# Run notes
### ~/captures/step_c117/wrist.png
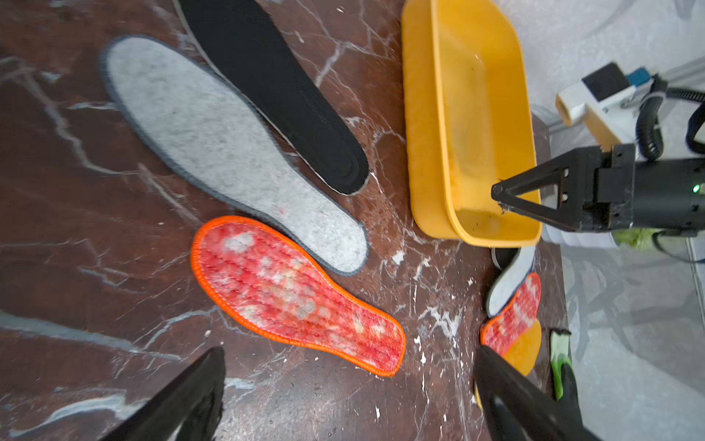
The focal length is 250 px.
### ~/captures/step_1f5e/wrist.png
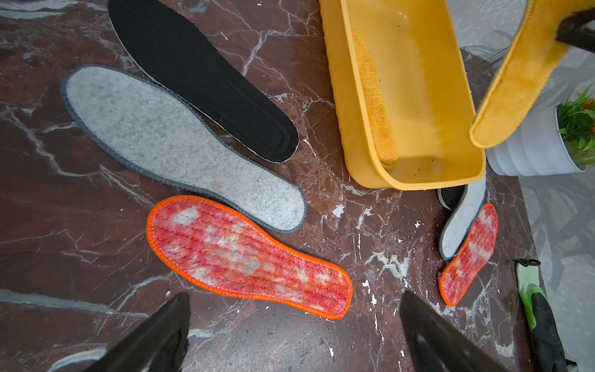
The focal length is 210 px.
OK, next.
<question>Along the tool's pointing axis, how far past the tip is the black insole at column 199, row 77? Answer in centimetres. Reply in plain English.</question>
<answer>Along where the gripper points, the separation between its tips and the black insole at column 199, row 77 is 19.5 cm.</answer>
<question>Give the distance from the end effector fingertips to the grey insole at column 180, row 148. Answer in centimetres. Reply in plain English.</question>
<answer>From the end effector fingertips to the grey insole at column 180, row 148 it is 18.6 cm.</answer>
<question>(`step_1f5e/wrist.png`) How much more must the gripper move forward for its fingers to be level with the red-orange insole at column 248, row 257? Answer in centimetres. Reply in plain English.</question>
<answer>For the fingertips to be even with the red-orange insole at column 248, row 257, the arm must advance 10.2 cm.</answer>
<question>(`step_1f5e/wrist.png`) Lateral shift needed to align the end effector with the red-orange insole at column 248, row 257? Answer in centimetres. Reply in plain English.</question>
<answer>Compared with the fingertips, the red-orange insole at column 248, row 257 sits off to the side by 5.0 cm to the left.</answer>
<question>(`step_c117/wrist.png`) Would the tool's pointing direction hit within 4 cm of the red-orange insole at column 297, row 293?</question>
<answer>no</answer>
